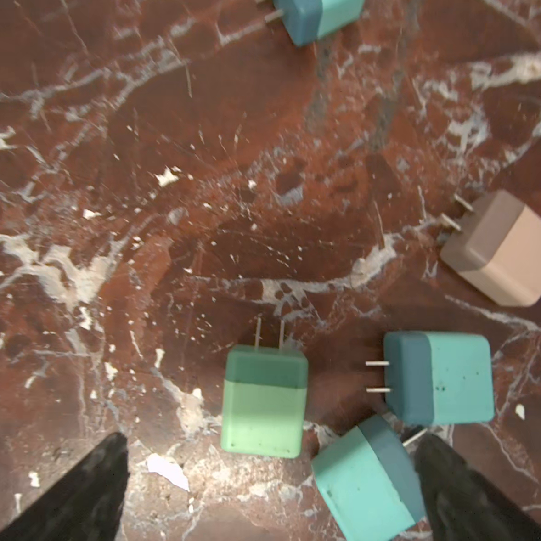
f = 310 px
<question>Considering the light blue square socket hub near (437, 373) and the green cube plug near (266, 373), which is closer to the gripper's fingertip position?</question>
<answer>green cube plug</answer>
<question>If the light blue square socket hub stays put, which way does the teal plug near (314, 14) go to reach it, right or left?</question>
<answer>right</answer>
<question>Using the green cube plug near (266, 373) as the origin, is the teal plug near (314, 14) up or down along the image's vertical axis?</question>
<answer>up</answer>
